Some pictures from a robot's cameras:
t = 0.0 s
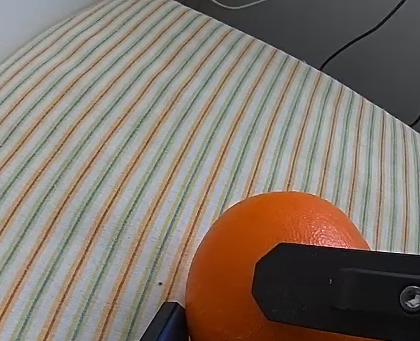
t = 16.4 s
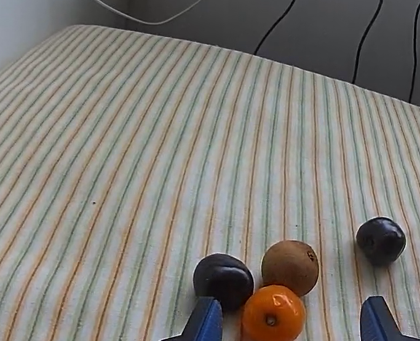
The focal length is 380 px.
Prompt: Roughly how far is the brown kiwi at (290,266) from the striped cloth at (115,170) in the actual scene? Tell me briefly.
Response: Somewhere around 110 mm.

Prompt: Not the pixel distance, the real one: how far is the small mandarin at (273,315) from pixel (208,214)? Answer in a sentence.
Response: They're about 73 mm apart.

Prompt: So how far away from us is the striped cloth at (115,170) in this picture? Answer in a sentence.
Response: I'd estimate 204 mm.

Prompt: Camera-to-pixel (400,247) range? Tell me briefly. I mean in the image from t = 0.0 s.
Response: About 187 mm.

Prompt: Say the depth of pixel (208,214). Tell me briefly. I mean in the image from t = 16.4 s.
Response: About 189 mm from the camera.

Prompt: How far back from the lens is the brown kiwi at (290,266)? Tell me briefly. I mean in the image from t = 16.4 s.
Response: Estimated at 147 mm.

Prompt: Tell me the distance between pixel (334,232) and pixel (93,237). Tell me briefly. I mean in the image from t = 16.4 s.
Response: Looks like 123 mm.

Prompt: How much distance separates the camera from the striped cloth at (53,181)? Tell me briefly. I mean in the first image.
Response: About 157 mm.

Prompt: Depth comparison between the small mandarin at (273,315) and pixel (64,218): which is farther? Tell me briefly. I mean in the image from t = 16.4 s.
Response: Pixel (64,218), by depth.

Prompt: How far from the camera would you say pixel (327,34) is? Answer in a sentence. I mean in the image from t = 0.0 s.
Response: It's roughly 393 mm from the lens.

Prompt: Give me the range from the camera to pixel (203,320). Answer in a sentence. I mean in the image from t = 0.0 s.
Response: It's roughly 103 mm from the lens.

